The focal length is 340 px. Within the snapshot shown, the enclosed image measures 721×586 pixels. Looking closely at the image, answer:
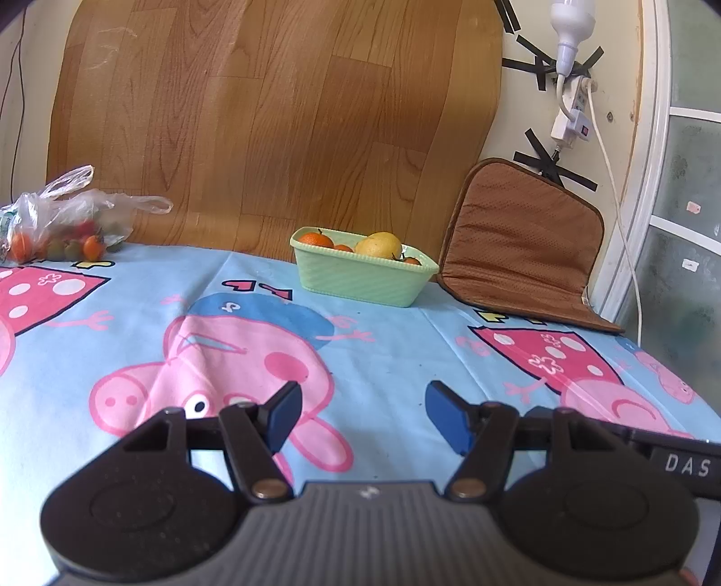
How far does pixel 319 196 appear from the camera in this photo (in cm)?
48.7

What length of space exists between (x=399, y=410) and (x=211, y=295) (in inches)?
8.30

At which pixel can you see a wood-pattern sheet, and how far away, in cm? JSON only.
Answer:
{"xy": [271, 117], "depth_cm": 40.9}

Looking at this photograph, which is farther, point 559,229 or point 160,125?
point 559,229

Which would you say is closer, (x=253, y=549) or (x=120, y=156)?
(x=253, y=549)

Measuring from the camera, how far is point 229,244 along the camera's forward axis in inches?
18.33

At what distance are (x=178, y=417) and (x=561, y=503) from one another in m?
0.099

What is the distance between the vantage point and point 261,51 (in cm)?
35.9

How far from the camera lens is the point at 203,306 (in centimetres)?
27.3

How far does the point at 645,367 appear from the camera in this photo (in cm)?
37.3

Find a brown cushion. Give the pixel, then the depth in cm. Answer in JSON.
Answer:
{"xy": [523, 244], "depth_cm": 56.1}

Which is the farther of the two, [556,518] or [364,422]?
[364,422]

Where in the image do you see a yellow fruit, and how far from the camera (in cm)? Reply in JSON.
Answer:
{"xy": [379, 244], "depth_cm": 41.9}

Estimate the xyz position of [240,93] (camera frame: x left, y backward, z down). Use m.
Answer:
(0.185, -0.384, -0.313)

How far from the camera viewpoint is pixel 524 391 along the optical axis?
0.258m

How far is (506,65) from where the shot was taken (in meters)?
0.428

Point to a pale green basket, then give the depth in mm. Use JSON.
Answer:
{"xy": [361, 276], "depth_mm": 357}

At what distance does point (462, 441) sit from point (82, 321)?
0.280m

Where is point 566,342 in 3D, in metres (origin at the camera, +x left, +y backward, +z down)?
(-0.263, -0.391, 0.044)

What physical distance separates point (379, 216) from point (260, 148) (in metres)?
0.214

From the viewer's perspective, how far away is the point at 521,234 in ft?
1.807
